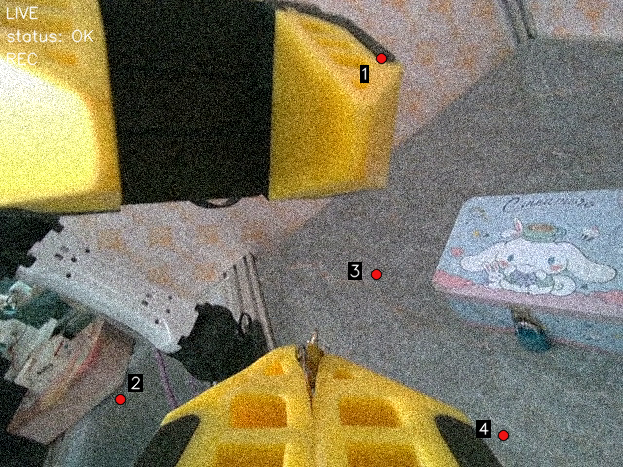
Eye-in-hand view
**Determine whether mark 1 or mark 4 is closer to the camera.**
mark 1

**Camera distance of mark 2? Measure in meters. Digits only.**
0.748

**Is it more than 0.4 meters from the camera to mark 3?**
yes

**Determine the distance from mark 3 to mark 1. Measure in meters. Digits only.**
0.482

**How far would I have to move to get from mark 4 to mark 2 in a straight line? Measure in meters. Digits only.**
0.706

